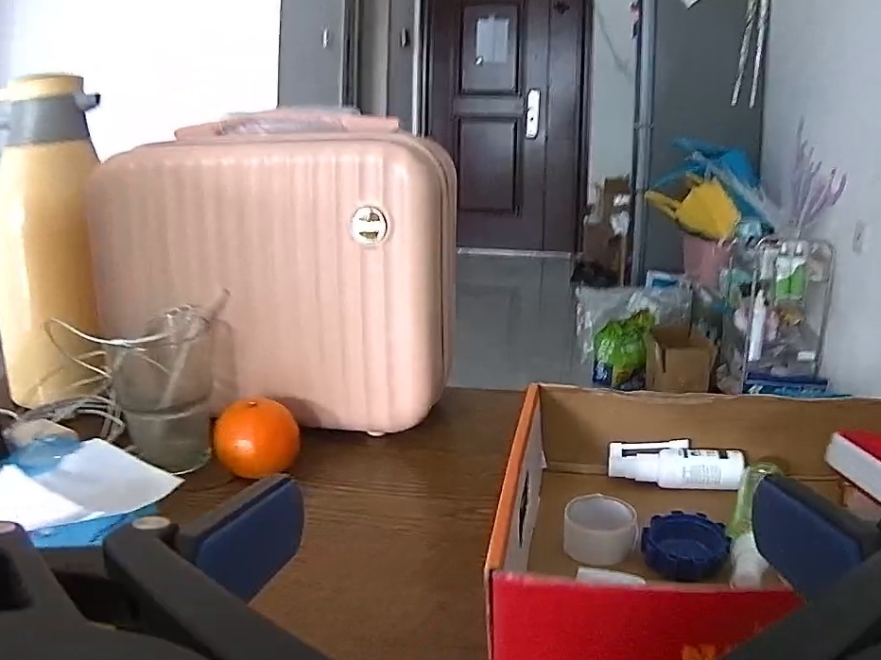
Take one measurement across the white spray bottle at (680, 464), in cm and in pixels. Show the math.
Physical size: about 10.0 cm
Edge pixels: (606, 462), (745, 467)
Size in pixels = sqrt((745 - 606)^2 + (467 - 462)^2) = 139 px
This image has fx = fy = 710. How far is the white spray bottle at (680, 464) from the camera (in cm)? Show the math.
Depth = focal length * physical size / size in pixels = 710 * 10.0 / 139 = 51.1 cm
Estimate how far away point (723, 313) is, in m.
2.395
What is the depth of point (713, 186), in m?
2.625
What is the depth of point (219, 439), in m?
0.470
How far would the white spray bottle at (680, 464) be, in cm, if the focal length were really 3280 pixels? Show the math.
Depth = focal length * physical size / size in pixels = 3280 * 10.0 / 139 = 236.0 cm
